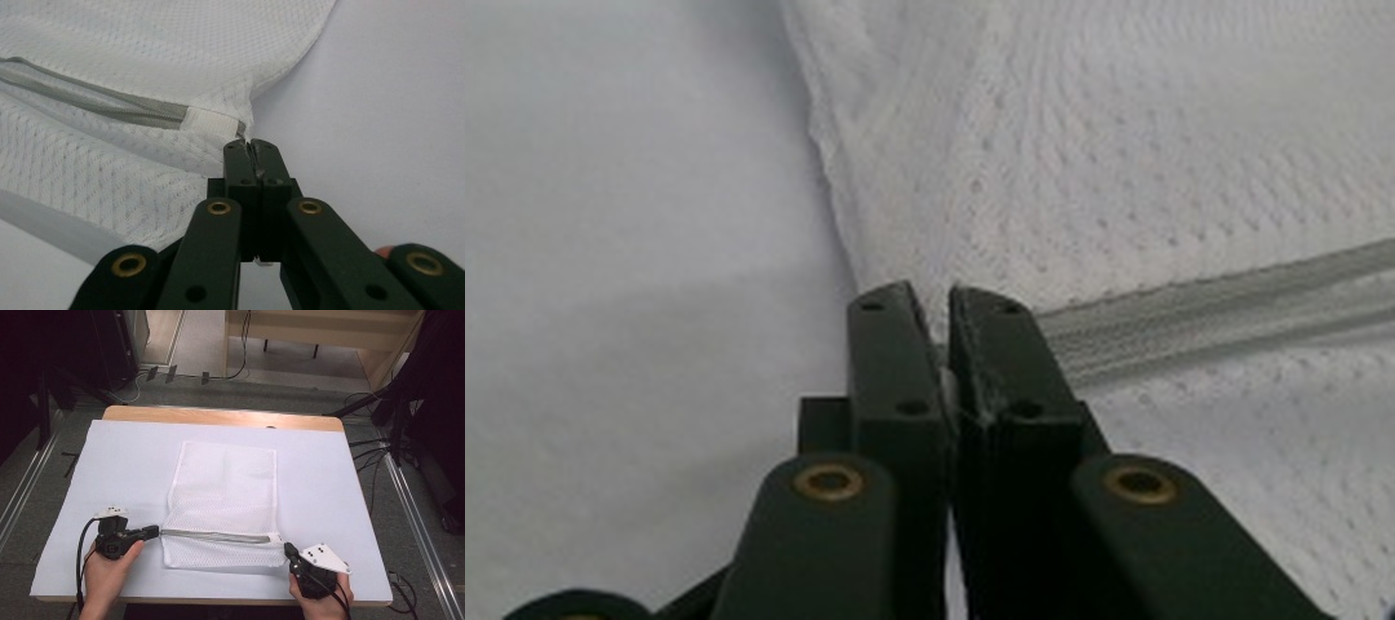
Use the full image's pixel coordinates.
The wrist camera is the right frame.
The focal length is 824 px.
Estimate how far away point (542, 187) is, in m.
0.135
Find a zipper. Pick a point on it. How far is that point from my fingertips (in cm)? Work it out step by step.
Where the fingertips would meet: at (921, 399), depth ~ 11.4 cm
Zipper: at (1332, 288), depth ~ 21.5 cm
Ahead = object depth - fingertip depth = 21.5 - 11.4 = 10.1 cm
Right of the fingertips ~ 11.7 cm
Down from the fingertips ~ -2.2 cm
Straight-line distance = sqrt(ahead**2 + right**2 + down**2) = sqrt(10.1**2 + 11.7**2 + (-2.2)**2) = 15.6 cm
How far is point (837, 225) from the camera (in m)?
0.155
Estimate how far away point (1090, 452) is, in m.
0.082
